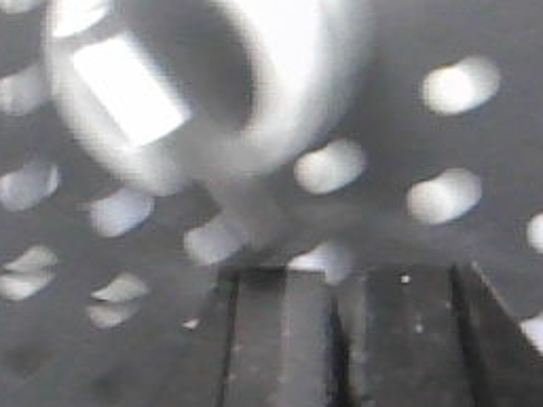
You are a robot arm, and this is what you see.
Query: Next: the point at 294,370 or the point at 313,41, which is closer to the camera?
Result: The point at 294,370
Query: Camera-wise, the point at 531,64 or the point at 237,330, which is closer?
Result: The point at 237,330
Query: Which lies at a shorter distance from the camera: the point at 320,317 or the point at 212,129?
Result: The point at 320,317
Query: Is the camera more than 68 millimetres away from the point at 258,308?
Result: Yep
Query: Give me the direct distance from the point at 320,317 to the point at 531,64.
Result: 60 millimetres
